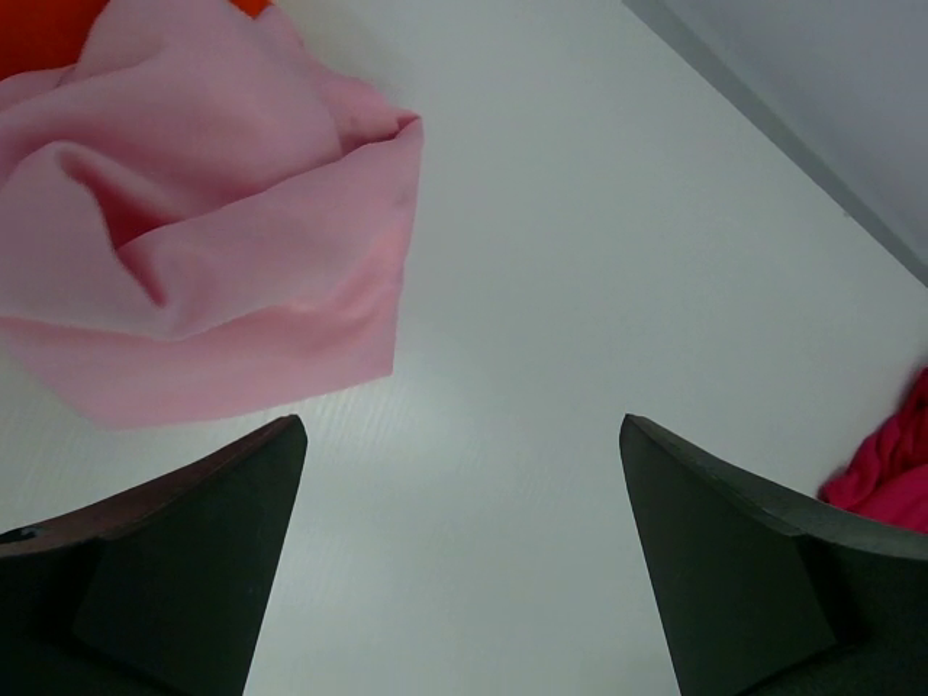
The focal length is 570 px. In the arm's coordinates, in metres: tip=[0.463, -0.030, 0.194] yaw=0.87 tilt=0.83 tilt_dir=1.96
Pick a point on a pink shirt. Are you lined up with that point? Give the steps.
Pink shirt: at (203, 247)
Spot straight below the gripper: (322, 343)
Gap right in the image ≈ -0.054 m
Gap up in the image ≈ 0.046 m
Image right, in the arm's axes = (cos(yaw), sin(yaw)) = (cos(0.87), sin(0.87)) = (0.645, 0.764)
Image up, in the arm's axes = (-sin(yaw), cos(yaw)) = (-0.764, 0.645)
Move = gap right × image right + gap up × image up = -0.054 × (0.645, 0.764) + 0.046 × (-0.764, 0.645) = (-0.070, -0.012) m
New position = tip + move = (0.463, -0.030) + (-0.070, -0.012) = (0.393, -0.042) m
Length of the move = √((-0.070)² + (-0.012)²) = 0.071 m
Lined up (within 0.02 m)? 0.071 ≥ 0.02, so no
